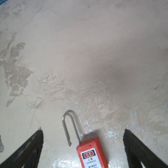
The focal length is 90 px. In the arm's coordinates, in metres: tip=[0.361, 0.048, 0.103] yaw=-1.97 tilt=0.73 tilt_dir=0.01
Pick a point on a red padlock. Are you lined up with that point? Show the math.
Red padlock: at (92, 152)
Where the gripper would land if lowered straight down: (99, 120)
Gap right in the picture: about -0.010 m
Gap up in the picture: about -0.046 m
Picture right, in the arm's axes = (cos(yaw), sin(yaw)) = (cos(-1.97), sin(-1.97)) = (-0.389, -0.921)
Picture up, in the arm's axes = (-sin(yaw), cos(yaw)) = (0.921, -0.389)
Move = gap right * picture right + gap up * picture up = -0.010 * (-0.389, -0.921) + (-0.046) * (0.921, -0.389) = (-0.038, 0.027) m
New position = tip + move = (0.361, 0.048) + (-0.038, 0.027) = (0.323, 0.075) m
Distance to move = sqrt((-0.038)^2 + 0.027^2) = 0.047 m
Lined up (within 0.02 m)? 0.047 >= 0.02, so no
